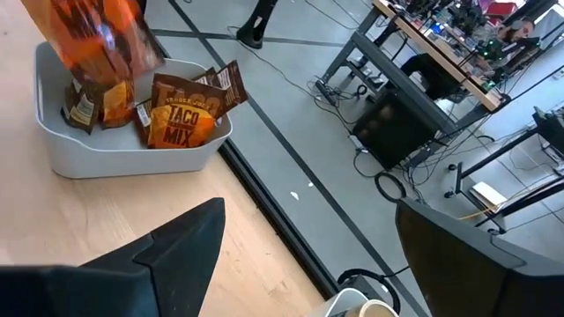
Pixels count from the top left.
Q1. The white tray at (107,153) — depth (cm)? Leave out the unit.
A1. 28.9

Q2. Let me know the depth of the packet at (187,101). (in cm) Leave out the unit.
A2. 32.6

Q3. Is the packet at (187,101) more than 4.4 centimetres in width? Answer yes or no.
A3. Yes.

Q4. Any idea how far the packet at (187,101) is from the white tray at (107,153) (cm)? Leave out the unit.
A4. 9.9

